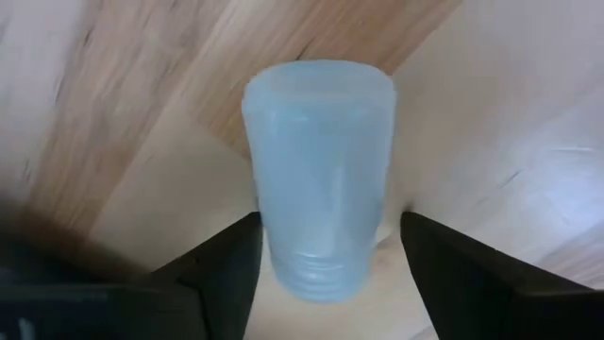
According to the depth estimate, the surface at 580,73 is 84 millimeters from the camera.
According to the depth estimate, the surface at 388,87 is 87 millimeters from the camera.
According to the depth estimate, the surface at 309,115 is 80 millimeters from the camera.
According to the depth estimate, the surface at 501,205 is 110 millimeters from the camera.
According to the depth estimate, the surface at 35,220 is 129 millimeters from the camera.
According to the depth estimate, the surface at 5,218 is 130 millimeters from the camera.
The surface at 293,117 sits 81 millimeters from the camera.
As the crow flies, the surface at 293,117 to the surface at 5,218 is 139 millimeters.
